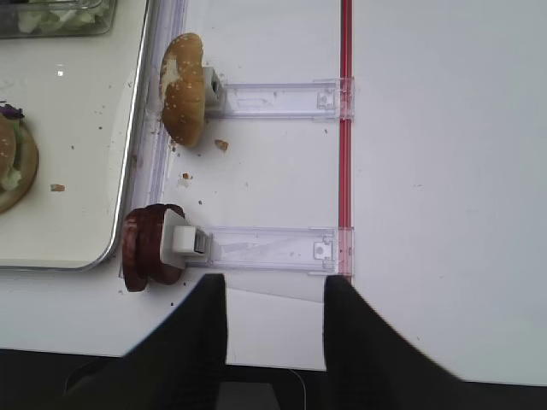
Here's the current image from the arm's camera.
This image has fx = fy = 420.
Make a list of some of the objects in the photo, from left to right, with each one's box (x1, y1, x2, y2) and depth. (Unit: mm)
burger: [0, 104, 38, 214]; 366 mm
clear container with lettuce: [0, 0, 116, 38]; 403 mm
white tray: [0, 0, 149, 269]; 399 mm
brown crumb: [50, 184, 66, 192]; 374 mm
clear plastic rail: [187, 227, 352, 275]; 337 mm
clear plastic rail: [206, 75, 354, 121]; 374 mm
brown crumb: [215, 139, 229, 152]; 371 mm
red strip: [338, 0, 352, 228]; 346 mm

